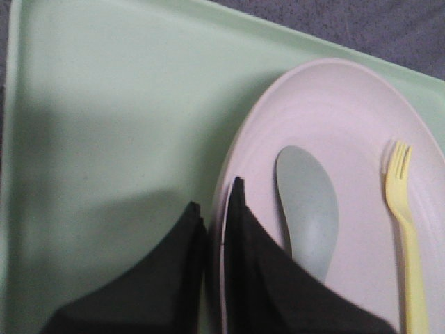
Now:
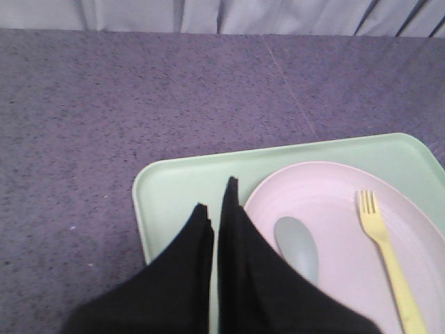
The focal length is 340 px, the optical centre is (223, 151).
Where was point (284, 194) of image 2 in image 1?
[302, 112]
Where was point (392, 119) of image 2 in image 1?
[432, 63]
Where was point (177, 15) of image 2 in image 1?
out of view
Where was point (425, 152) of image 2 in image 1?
out of view
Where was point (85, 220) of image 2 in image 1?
out of view
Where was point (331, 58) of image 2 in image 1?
out of view
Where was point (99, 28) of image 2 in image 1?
out of view
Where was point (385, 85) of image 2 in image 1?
[431, 18]
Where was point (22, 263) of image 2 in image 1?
out of view
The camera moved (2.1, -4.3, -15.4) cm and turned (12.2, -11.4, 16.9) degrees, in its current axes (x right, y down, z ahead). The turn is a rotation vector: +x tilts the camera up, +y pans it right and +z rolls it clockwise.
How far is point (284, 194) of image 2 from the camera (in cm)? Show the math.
Match in image 1: (302, 112)
Lens distortion: small
Without the rotation = (302, 112) rotated by (-12.2, 11.4, -16.9) degrees = (371, 151)
Disparity in x = 371 - 284 = 87 px
Pixels from centre = 371 - 223 = 148 px
Depth = (focal length · move right - pixels from centre · move ahead) / disparity = (340 · 2.1 - 148 · (-15.4)) / 87 = (714 - (-2279.2)) / 87 = 2993.2 / 87 = 34.4 cm
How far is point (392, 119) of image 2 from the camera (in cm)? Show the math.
Match in image 1: (432, 63)
Lens distortion: small
Without the rotation = (432, 63) rotated by (-12.2, 11.4, -16.9) degrees = (494, 57)
Disparity in x = 494 - 392 = 102 px
Pixels from centre = 494 - 223 = 271 px
Depth = (focal length · move right - pixels from centre · move ahead) / disparity = (340 · 2.1 - 271 · (-15.4)) / 102 = (714 - (-4173.4)) / 102 = 4887.4 / 102 = 47.9 cm
